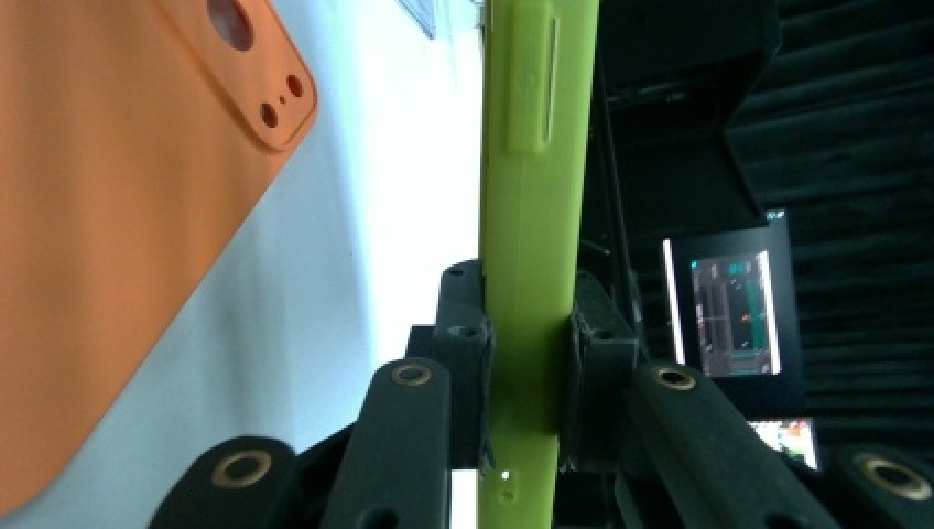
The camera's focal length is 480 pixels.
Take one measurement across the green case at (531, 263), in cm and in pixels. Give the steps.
True span: about 1.6 cm
Opposite edges: (484, 262), (576, 265)
Span in pixels = sqrt((576 - 484)^2 + (265 - 262)^2) = 92 px
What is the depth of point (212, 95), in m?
0.13
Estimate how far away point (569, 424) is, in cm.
8.0
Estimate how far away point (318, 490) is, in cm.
6.2
